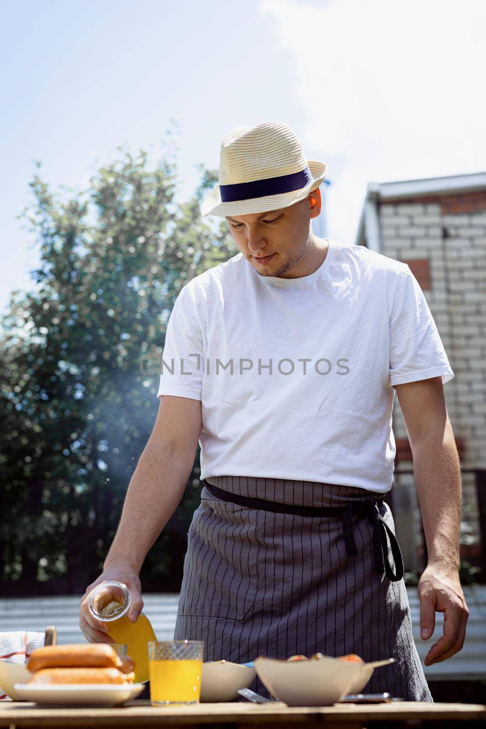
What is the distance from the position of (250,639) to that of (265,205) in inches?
38.9

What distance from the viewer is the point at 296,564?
165 centimetres

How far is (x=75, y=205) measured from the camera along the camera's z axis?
7250 mm

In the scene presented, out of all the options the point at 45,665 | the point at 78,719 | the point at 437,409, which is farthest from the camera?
the point at 437,409

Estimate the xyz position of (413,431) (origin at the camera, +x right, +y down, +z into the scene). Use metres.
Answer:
(0.43, 0.17, 1.91)

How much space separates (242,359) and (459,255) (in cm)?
672

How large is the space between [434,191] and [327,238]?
6.39 meters

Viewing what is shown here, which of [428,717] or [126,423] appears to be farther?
[126,423]

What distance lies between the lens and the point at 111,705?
104cm

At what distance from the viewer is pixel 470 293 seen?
802 cm

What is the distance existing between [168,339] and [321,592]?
0.76 meters

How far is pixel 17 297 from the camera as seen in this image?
7129mm

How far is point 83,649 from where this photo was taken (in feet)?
3.59

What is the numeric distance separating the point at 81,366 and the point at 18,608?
2.09 metres

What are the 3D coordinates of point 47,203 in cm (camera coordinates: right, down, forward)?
(-186, -152, 716)

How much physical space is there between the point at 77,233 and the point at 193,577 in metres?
5.82

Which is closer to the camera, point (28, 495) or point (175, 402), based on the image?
point (175, 402)

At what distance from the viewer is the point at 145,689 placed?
1401mm

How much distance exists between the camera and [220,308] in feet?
6.37

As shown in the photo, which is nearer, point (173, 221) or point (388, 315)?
point (388, 315)

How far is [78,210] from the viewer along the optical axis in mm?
7270

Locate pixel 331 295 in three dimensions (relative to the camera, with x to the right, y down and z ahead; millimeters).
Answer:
(225, -174, 1918)

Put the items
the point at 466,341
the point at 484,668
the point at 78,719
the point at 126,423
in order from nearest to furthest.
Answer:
the point at 78,719 < the point at 484,668 < the point at 126,423 < the point at 466,341
